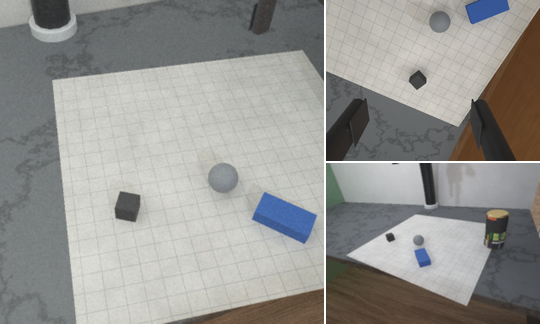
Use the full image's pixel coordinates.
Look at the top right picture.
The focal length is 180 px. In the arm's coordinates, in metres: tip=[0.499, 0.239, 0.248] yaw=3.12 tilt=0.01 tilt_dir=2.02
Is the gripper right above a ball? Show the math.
Ball: at (439, 22)
Going straight down, the gripper lands at: (428, 32)
Gap right in the picture ≈ 0.023 m
Gap up in the picture ≈ 0.029 m
Picture right, in the arm's axes = (cos(yaw), sin(yaw)) = (cos(3.12), sin(3.12)) = (-1.000, 0.022)
Picture up, in the arm's axes = (-sin(yaw), cos(yaw)) = (-0.022, -1.000)
Move = gap right × picture right + gap up × picture up = 0.023 × (-1.000, 0.022) + 0.029 × (-0.022, -1.000) = (-0.024, -0.028) m
New position = tip + move = (0.499, 0.239) + (-0.024, -0.028) = (0.475, 0.211) m
Distance to move = √((-0.024)² + (-0.028)²) = 0.037 m
Lined up (within 0.02 m)? 0.037 ≥ 0.02, so no
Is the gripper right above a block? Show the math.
Block: at (417, 80)
Going straight down, the gripper lands at: (428, 32)
Gap right in the picture ≈ -0.023 m
Gap up in the picture ≈ -0.100 m
Picture right, in the arm's axes = (cos(yaw), sin(yaw)) = (cos(3.12), sin(3.12)) = (-1.000, 0.022)
Picture up, in the arm's axes = (-sin(yaw), cos(yaw)) = (-0.022, -1.000)
Move = gap right × picture right + gap up × picture up = -0.023 × (-1.000, 0.022) + (-0.100) × (-0.022, -1.000) = (0.025, 0.099) m
New position = tip + move = (0.499, 0.239) + (0.025, 0.099) = (0.524, 0.338) m
Distance to move = √(0.025² + 0.099²) = 0.102 m
Lined up (within 0.02 m)? 0.102 ≥ 0.02, so no
